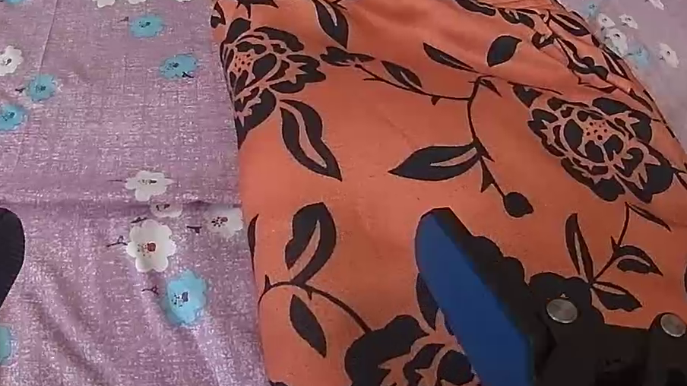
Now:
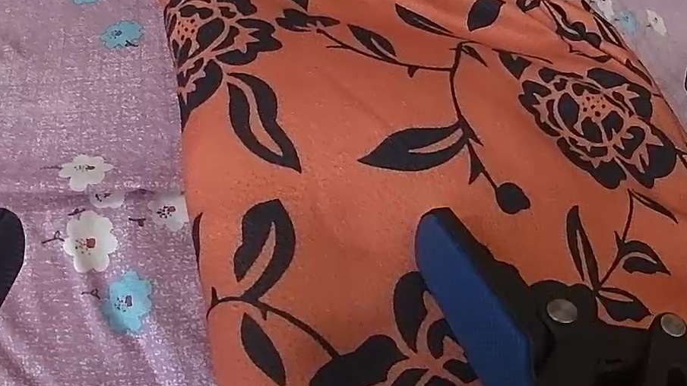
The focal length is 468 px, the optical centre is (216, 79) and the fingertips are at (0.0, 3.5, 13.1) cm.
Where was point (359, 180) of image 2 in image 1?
[389, 187]
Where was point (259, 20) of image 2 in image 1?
[306, 56]
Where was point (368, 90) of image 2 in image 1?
[399, 114]
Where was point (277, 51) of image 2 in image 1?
[322, 82]
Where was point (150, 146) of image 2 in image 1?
[206, 164]
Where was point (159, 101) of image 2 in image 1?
[214, 126]
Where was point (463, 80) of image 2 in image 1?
[479, 108]
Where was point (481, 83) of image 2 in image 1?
[495, 111]
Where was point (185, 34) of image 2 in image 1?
[241, 67]
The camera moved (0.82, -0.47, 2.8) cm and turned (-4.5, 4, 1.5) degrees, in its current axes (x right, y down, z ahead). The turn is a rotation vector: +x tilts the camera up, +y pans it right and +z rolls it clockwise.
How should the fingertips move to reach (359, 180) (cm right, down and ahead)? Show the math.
Same point in image 1: (389, 187)
Lens distortion: too large to triangulate
Estimated depth: about 11.9 cm
Right of the camera: about 3.8 cm
Down from the camera: about 2.7 cm
From the fingertips = (right, down, depth) - fingertips = (3.8, 2.7, 11.9) - (0.0, 3.5, 13.1) = (3.8, -0.8, -1.2) cm
Would the fingertips close on that exact spot? maybe
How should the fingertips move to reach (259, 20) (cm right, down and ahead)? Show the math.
Same point in image 1: (306, 56)
Lens distortion: small
Without the rotation = (306, 56) rotated by (4.5, -4, -1.5) degrees = (272, 17)
Parallax in x = 272 - 259 = 13 px
Pixels from centre = 272 - 216 = 56 px
Depth = (focal length * move right - pixels from centre * move ahead) / parallax = (468 * 0.82 - 56 * 2.8) / 13 = (383.76 - 156.8) / 13 = 226.96 / 13 = 17.5 cm
Right of the camera = (x - centre x) * depth / focal length = (259 - 216) * 17.5 / 468 = 1.6 cm
Down from the camera = (y - centre y) * depth / focal length = (20 - 79) * 17.5 / 468 = -2.2 cm
From the fingertips = (right, down, depth) - fingertips = (1.6, -2.2, 17.5) - (0.0, 3.5, 13.1) = (1.6, -5.7, 4.4) cm
Would the fingertips close on that exact spot? no
